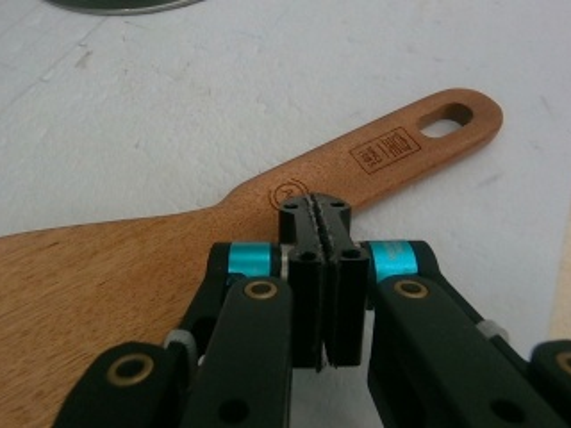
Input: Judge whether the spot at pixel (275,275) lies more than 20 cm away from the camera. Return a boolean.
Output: False
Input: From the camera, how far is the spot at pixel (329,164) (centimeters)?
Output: Approx. 10.8 cm.
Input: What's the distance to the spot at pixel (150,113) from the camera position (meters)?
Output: Approx. 0.144 m.
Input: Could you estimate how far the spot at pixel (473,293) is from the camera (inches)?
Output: Approx. 4.2 in.
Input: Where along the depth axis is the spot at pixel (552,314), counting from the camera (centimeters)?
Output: Approx. 10.4 cm.
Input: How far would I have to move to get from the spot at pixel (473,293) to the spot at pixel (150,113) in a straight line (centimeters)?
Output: Approx. 12.3 cm.
